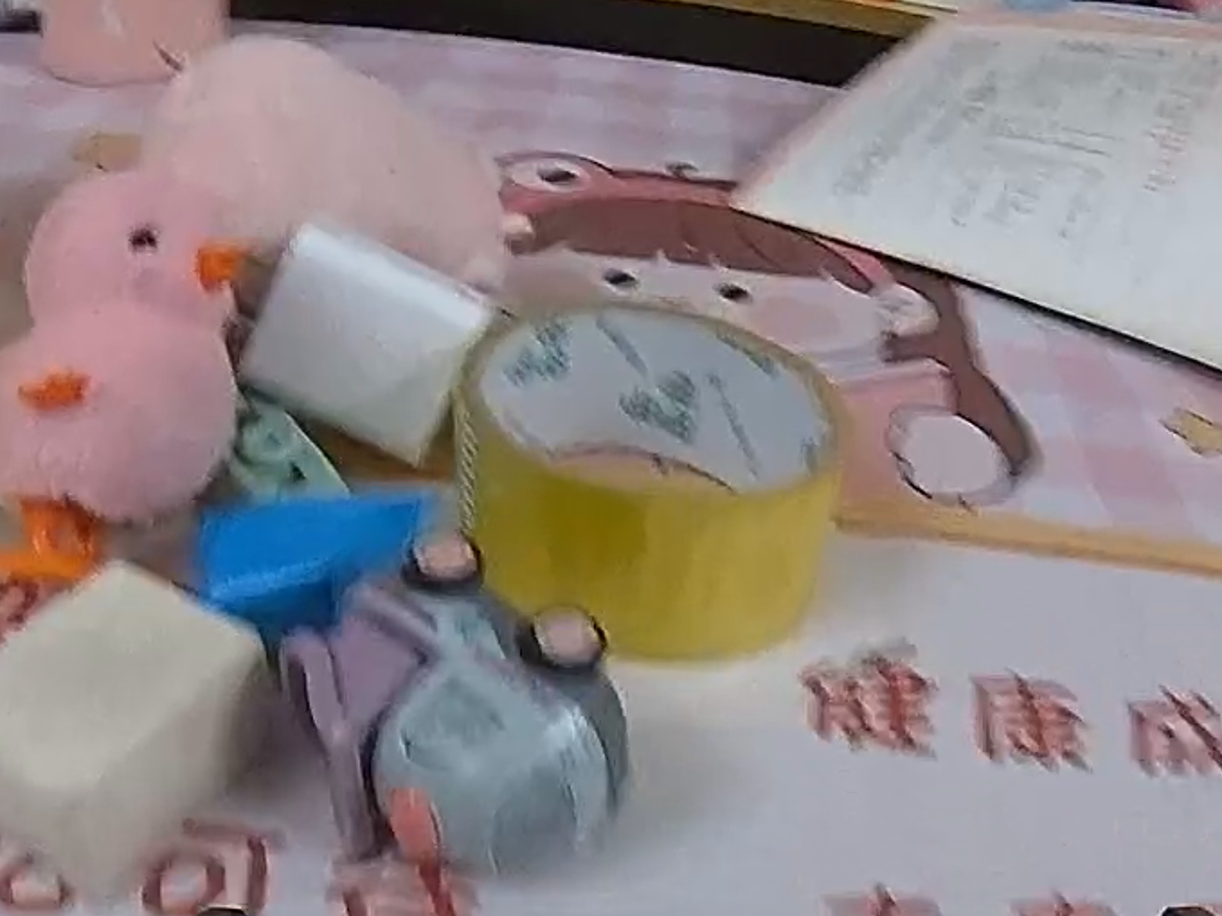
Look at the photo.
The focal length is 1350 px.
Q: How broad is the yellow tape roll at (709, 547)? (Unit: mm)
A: 80 millimetres or so.
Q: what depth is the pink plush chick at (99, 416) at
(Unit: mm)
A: Maybe 242 millimetres.
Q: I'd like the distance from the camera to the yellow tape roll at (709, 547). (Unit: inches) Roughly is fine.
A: It's 11 inches away.
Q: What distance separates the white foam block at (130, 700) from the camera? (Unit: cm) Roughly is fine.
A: Around 22 centimetres.
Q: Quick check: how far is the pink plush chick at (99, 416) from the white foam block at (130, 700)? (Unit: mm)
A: Approximately 61 millimetres.
